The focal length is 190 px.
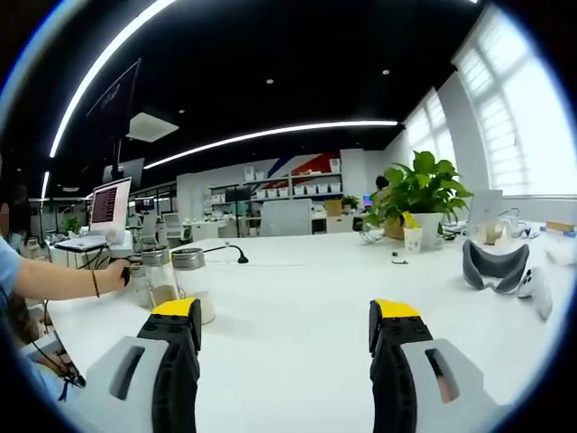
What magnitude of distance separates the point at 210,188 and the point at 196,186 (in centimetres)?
45.5

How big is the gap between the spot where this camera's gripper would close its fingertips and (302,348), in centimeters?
13.3

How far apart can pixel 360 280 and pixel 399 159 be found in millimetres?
4610

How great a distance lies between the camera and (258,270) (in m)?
0.56

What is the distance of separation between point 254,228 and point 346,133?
11.730 ft

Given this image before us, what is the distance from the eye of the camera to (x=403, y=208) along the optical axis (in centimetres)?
63.9

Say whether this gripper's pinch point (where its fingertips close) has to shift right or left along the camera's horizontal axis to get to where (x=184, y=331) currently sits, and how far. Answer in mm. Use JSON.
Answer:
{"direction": "left", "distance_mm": 60}

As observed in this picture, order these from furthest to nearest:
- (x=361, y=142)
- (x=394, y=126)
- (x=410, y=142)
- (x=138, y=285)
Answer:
(x=361, y=142) > (x=394, y=126) > (x=410, y=142) > (x=138, y=285)

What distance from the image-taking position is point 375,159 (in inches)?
192.51

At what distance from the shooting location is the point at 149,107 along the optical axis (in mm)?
1969

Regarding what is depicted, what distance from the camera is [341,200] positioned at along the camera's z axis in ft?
9.86

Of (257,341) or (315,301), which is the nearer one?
(257,341)

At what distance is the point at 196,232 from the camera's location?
3410mm

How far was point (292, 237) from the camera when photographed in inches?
45.82

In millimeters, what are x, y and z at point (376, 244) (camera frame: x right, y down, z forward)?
(387, 120, 756)

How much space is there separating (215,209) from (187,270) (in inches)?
207.24

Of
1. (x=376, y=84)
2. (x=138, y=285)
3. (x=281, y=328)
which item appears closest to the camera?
(x=281, y=328)

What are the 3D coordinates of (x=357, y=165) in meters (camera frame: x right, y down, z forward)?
(1.984, -1.431, 4.983)

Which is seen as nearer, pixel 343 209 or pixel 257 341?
pixel 257 341

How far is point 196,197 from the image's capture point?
16.780 ft

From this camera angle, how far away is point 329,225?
2.94 metres

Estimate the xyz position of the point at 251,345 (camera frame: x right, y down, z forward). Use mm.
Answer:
(-47, 173, 208)

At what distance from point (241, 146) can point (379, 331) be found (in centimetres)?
512.1

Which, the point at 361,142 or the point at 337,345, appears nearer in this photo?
the point at 337,345

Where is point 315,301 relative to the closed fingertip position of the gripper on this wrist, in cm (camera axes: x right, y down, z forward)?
(4.3, 10.5, 20.2)

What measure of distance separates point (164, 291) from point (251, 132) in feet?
13.12

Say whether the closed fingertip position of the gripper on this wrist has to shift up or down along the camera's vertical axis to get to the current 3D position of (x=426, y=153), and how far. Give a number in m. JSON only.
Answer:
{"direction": "up", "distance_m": 0.278}
